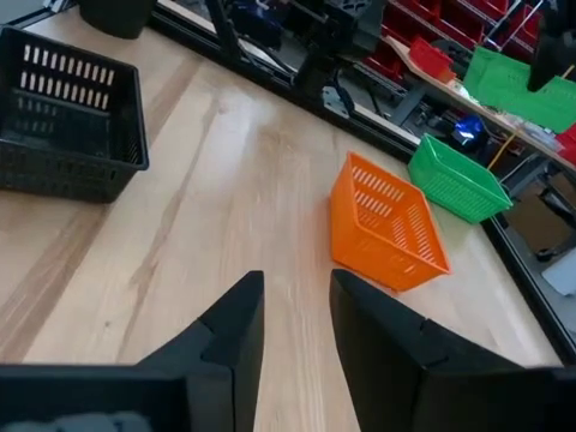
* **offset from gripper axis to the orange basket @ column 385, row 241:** Right: 104mm, down: 87mm.
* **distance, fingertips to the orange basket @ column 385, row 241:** 265mm.
